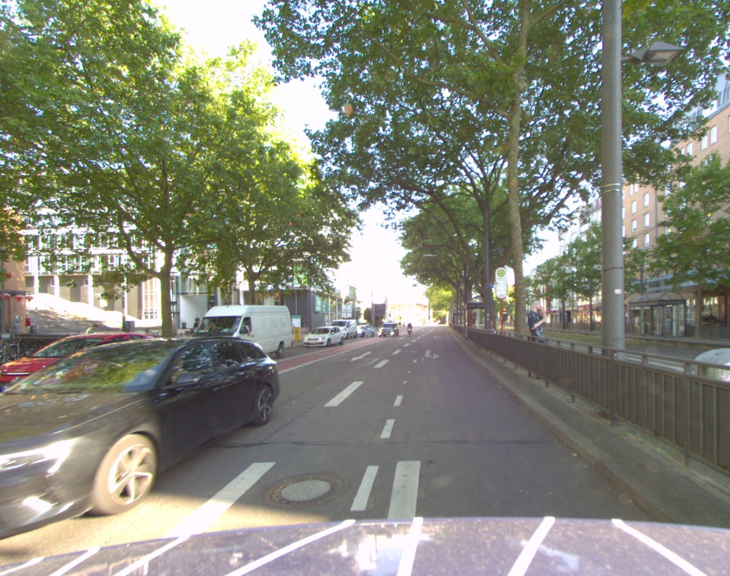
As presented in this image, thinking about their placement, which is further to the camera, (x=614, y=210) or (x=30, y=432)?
(x=614, y=210)

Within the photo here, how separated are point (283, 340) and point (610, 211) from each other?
16.8 metres

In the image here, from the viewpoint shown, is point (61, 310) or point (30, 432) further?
point (61, 310)

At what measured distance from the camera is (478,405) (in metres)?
7.19

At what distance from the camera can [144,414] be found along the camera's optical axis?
12.7 ft

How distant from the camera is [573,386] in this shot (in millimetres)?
5633

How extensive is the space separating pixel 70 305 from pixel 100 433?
73.7 meters

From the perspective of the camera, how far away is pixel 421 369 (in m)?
13.0

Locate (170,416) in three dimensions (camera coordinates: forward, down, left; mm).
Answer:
(4023, 1278, 1874)

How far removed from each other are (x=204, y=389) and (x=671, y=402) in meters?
5.05

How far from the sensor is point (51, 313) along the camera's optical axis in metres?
55.4

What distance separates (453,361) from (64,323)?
53.1 meters

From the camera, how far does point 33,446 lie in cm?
320

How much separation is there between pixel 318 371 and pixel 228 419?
8.95 meters

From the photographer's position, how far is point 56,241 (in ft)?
73.0

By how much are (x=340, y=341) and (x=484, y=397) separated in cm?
2248

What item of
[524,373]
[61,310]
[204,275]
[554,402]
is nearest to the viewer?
[554,402]

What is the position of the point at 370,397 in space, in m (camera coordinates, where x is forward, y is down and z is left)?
(8.63, 2.47, -0.18)

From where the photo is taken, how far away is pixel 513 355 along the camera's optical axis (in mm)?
10061

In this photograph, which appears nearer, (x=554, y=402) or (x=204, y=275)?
(x=554, y=402)

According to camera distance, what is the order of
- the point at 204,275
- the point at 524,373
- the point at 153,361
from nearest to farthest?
the point at 153,361 < the point at 524,373 < the point at 204,275

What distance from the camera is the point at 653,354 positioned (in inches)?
643

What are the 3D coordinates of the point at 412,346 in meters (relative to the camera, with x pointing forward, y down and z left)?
(24.56, 3.79, -3.17)
